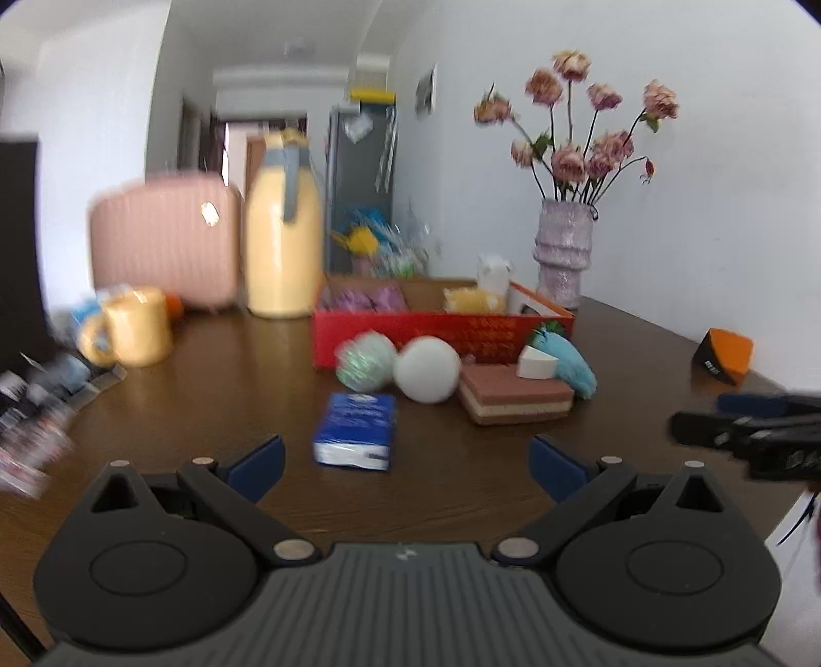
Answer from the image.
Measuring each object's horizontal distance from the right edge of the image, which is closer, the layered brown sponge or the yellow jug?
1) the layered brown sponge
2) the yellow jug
1)

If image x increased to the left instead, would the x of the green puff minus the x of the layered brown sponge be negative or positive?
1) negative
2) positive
2)

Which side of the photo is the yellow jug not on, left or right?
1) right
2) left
1)

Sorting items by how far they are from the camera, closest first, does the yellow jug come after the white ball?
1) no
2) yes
2)

